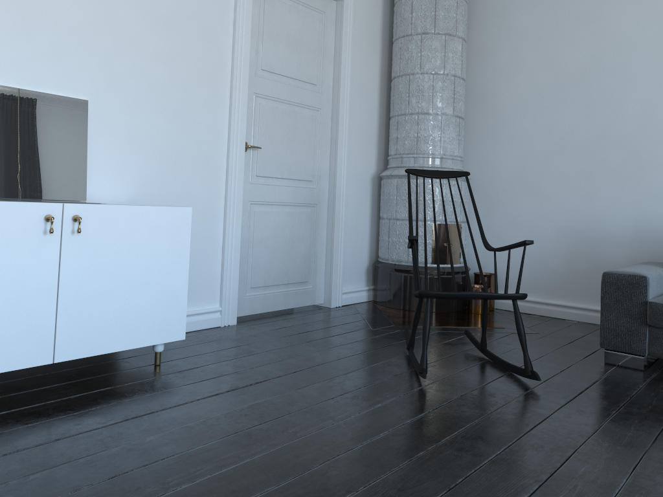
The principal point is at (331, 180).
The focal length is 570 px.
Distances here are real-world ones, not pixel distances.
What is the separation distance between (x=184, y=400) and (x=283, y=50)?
253cm

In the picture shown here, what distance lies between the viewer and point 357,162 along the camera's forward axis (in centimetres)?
455

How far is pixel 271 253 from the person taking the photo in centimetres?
390

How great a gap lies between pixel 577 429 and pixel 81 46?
2.74 meters

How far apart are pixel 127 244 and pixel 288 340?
3.87ft

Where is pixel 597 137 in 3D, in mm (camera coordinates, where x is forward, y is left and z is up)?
(4145, -1937, 313)

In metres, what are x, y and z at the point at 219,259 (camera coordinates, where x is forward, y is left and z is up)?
(3.49, 0.68, -0.48)

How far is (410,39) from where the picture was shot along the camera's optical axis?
14.7 feet

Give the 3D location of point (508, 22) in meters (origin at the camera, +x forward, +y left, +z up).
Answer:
(4.64, -1.44, 1.29)

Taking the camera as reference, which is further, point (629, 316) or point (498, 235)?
point (498, 235)

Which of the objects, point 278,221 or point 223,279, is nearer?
point 223,279

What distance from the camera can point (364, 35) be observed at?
15.1 ft

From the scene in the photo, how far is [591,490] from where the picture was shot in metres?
1.59

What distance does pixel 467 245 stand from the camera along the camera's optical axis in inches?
187

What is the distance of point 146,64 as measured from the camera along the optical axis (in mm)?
3102

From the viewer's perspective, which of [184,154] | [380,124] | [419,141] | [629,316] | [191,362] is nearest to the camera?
[191,362]

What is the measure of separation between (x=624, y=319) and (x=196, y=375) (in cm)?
214

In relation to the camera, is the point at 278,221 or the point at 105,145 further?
the point at 278,221

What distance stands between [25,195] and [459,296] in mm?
2021

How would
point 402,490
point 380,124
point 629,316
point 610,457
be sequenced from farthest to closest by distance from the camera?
point 380,124 > point 629,316 > point 610,457 > point 402,490

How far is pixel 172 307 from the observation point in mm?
2579

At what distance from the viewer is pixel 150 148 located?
312 centimetres

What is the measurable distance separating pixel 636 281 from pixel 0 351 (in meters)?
2.86
